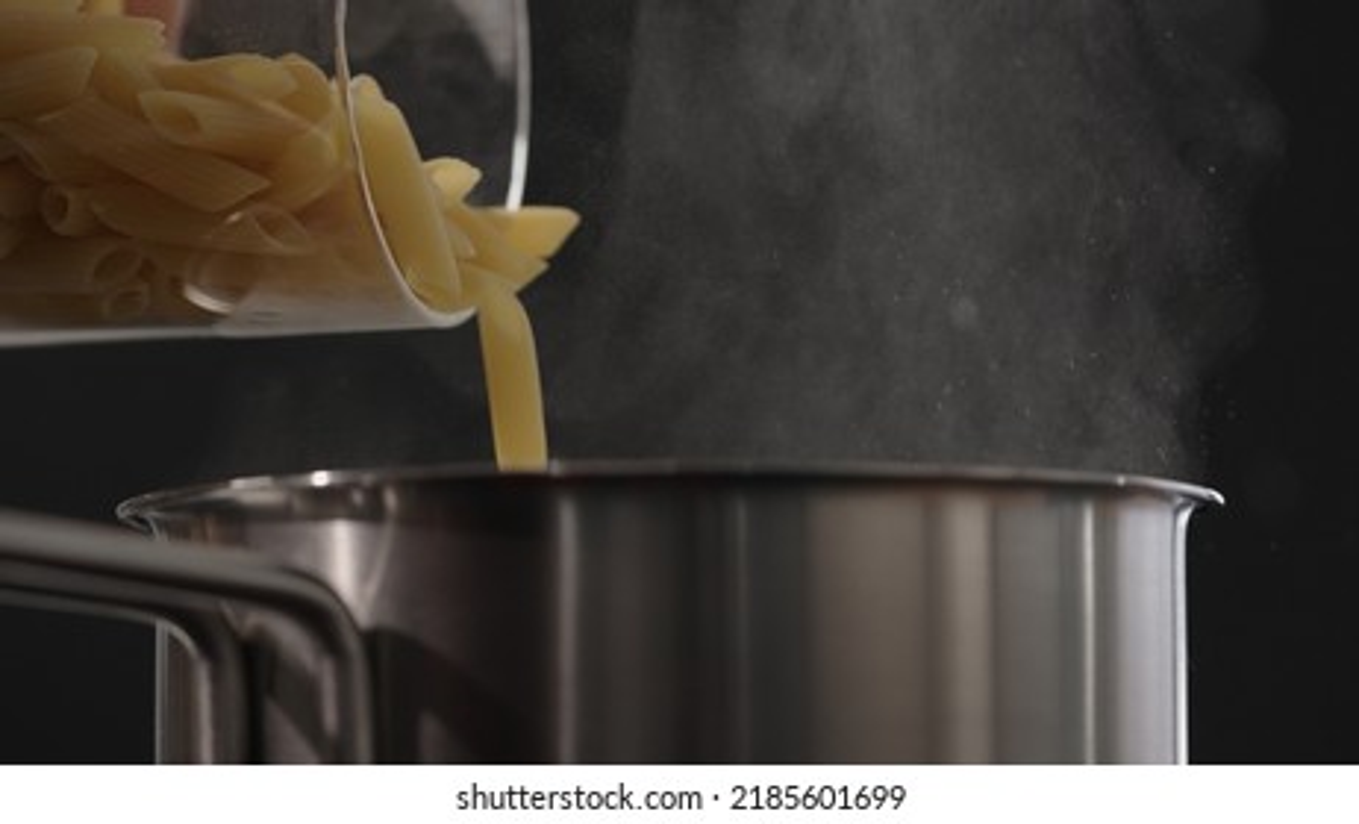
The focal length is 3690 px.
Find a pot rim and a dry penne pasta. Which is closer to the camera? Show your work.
Pot rim: pixel (672, 478), depth ≈ 63.9 cm
Dry penne pasta: pixel (151, 157), depth ≈ 82.4 cm
Comparison: 63.9 < 82.4
Closer: pot rim
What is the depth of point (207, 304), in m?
0.859
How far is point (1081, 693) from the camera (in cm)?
66.9
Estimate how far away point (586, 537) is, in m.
0.644
